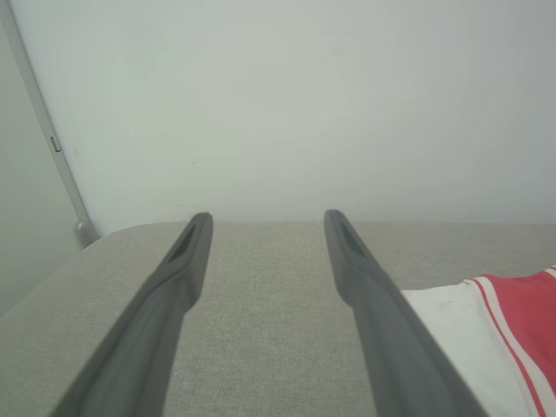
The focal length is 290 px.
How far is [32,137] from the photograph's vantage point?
611 millimetres

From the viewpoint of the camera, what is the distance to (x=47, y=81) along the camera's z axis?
2.020 ft

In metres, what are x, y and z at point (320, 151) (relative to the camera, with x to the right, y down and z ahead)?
(0.090, -0.122, 0.599)

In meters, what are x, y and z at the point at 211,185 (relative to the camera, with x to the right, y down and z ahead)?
(-0.160, -0.056, 0.673)

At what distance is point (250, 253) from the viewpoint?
377 mm

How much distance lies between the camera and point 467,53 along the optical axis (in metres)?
0.483

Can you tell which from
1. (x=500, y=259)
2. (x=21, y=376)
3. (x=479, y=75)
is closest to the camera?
(x=21, y=376)

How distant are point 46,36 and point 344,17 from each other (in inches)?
24.46

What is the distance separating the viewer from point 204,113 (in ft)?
1.967

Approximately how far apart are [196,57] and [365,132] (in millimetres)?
371

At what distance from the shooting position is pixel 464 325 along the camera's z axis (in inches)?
9.84

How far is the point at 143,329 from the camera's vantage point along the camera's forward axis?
6.4cm

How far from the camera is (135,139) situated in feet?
2.127

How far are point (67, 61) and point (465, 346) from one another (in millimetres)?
832

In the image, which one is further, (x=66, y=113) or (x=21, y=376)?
(x=66, y=113)

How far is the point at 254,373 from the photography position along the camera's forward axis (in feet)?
0.748

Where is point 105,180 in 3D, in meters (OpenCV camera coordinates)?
(-0.437, -0.071, 0.711)

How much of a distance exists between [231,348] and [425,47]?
0.568 meters

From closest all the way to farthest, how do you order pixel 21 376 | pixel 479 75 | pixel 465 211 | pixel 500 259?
pixel 21 376 → pixel 500 259 → pixel 479 75 → pixel 465 211

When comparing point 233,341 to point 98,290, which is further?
point 98,290

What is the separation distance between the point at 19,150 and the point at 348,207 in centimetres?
72.4

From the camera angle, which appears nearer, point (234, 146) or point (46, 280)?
point (46, 280)

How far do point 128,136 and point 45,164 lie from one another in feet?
0.680
